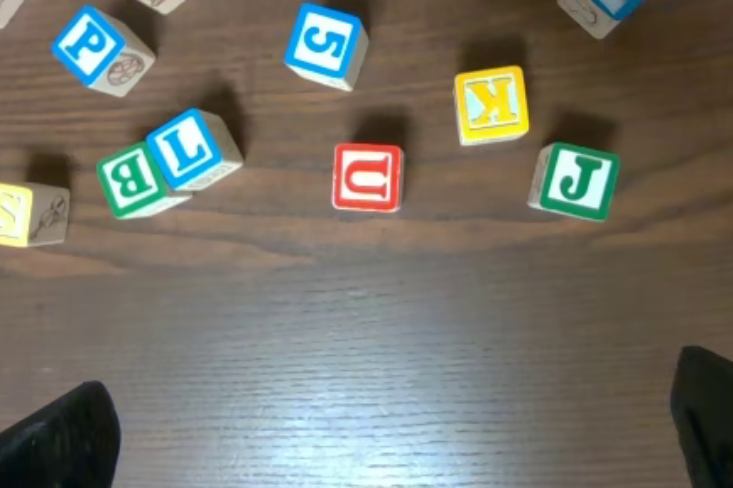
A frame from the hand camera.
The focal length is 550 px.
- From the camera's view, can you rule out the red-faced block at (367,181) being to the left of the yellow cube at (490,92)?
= no
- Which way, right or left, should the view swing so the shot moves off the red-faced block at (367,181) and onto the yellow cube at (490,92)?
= right
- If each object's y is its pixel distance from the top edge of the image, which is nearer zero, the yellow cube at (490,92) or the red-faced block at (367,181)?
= the yellow cube
